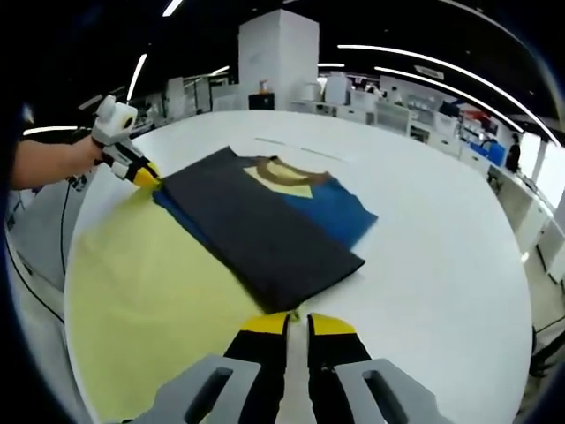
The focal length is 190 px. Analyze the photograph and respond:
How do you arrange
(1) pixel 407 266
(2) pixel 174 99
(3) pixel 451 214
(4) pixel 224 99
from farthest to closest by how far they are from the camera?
1. (2) pixel 174 99
2. (4) pixel 224 99
3. (3) pixel 451 214
4. (1) pixel 407 266

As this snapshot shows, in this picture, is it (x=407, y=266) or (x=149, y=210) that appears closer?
(x=407, y=266)

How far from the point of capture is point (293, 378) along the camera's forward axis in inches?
3.55

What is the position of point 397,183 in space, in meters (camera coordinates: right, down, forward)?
(0.193, -0.076, 0.296)

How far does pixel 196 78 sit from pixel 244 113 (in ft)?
16.793

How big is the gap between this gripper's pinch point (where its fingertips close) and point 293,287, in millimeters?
14

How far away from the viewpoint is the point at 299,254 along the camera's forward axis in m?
0.160

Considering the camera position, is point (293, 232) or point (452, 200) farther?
point (452, 200)

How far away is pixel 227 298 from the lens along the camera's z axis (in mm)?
136

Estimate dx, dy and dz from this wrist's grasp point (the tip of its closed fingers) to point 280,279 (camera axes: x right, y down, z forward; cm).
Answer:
(-2.0, -1.4, 1.1)

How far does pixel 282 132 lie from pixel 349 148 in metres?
0.232

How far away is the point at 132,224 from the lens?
20.5 centimetres

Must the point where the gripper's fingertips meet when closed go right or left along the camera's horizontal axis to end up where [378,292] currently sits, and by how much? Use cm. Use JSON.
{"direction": "right", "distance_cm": 6.2}

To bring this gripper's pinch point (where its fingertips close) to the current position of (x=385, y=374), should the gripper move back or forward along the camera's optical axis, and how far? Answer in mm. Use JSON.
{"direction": "back", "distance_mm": 84}

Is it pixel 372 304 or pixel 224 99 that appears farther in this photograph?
pixel 224 99

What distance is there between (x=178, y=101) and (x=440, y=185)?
617.6 cm

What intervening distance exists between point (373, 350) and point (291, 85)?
3171 mm

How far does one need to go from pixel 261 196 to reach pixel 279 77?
112.26 inches

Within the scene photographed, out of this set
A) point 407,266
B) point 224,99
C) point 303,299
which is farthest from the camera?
point 224,99

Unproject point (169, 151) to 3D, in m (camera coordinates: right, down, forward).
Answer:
(-0.405, -0.244, 0.489)

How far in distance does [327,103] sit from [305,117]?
5.392ft

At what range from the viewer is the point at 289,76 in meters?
2.211

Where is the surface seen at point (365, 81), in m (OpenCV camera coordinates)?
(1.910, -3.732, 3.530)

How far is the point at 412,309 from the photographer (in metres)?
0.123

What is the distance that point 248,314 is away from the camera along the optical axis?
0.415 feet

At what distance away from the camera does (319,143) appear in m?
0.454

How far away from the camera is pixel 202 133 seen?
0.630m
